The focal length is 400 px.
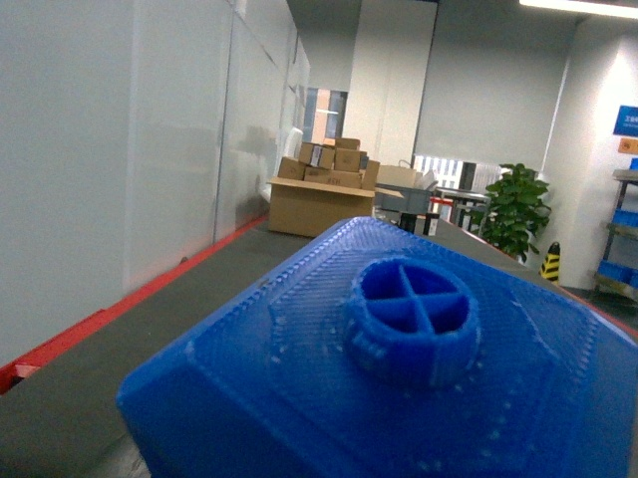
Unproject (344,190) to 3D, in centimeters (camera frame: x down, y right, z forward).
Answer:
(-24.2, 6.5, 171.7)

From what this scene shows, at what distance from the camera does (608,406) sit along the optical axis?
69 mm

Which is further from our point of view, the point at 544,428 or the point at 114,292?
the point at 114,292

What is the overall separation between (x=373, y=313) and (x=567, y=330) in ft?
0.134

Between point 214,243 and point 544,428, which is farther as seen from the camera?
point 214,243

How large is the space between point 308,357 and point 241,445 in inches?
0.67

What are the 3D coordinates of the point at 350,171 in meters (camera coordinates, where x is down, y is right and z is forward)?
(-0.342, 0.096, 1.818)

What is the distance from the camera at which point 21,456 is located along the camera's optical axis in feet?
1.417

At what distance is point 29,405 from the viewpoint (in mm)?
508

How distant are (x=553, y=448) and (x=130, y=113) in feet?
3.104

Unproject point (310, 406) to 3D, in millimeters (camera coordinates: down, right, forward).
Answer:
(25, -3, 62)

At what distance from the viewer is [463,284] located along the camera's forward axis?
0.079 metres

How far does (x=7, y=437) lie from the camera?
454mm

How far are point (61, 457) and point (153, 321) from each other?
0.371 metres

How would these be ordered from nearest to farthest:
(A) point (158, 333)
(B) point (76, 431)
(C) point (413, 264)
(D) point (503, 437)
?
(D) point (503, 437), (C) point (413, 264), (B) point (76, 431), (A) point (158, 333)

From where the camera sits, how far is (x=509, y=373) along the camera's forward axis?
0.226ft

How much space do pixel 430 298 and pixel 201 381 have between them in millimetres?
43

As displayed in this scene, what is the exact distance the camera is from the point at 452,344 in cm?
6.4

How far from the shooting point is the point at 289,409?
62mm

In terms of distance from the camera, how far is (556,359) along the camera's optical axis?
0.238 ft

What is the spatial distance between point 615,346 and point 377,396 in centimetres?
5.4

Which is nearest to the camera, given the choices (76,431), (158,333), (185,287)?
(76,431)

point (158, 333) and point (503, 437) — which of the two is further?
point (158, 333)
